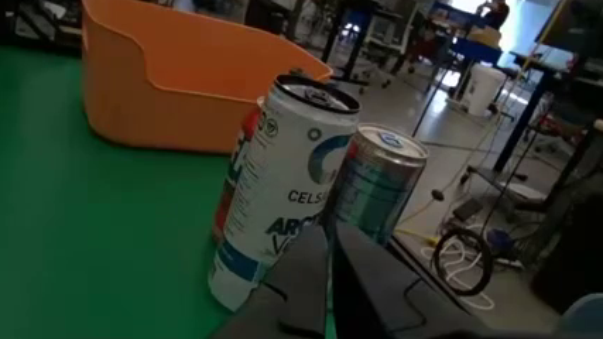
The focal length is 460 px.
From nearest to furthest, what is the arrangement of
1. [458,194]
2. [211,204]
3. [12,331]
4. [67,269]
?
[12,331], [67,269], [211,204], [458,194]

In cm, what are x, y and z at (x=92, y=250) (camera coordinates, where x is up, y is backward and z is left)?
(-5.8, -31.6, 14.8)

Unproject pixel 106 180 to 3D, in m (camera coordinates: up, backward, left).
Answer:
(-0.009, -0.400, 0.174)

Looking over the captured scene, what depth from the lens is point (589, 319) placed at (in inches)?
9.49

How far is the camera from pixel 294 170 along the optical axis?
264mm

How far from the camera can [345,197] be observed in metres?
0.333

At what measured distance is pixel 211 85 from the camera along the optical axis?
63.5 centimetres

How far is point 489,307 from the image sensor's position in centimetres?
204.5

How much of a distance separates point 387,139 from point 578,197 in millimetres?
2449

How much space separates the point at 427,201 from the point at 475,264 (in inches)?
27.73

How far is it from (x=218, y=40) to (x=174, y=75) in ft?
0.249

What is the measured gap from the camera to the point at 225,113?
48.2 cm

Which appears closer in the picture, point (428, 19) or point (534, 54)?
point (534, 54)

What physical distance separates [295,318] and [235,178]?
28.0cm

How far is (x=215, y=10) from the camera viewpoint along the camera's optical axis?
506.1 cm

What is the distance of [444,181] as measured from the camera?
322.5 centimetres

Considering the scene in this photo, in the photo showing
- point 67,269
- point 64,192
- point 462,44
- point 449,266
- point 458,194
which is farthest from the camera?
point 462,44

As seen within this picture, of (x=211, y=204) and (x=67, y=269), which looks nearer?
(x=67, y=269)

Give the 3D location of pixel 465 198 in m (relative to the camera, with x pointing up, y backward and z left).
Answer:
(-0.189, -3.083, -1.067)

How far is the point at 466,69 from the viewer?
16.713ft

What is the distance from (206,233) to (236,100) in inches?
6.19

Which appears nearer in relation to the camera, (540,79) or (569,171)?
(569,171)

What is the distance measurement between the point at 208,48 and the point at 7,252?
0.396 meters
